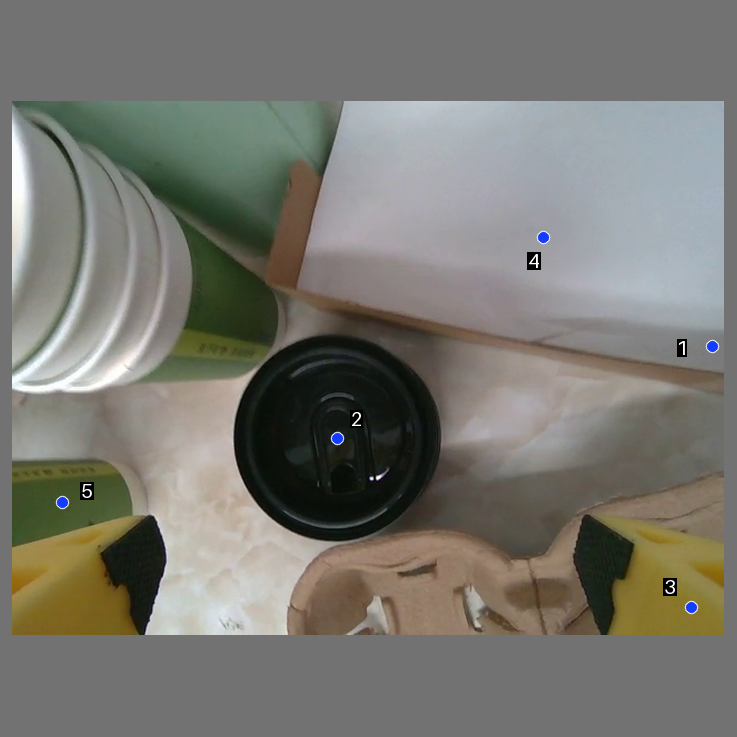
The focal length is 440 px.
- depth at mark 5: 8.7 inches
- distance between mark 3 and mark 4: 6.5 inches
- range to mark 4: 7.6 inches
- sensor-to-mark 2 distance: 8.1 inches
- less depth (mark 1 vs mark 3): mark 3
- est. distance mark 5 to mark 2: 5.8 inches
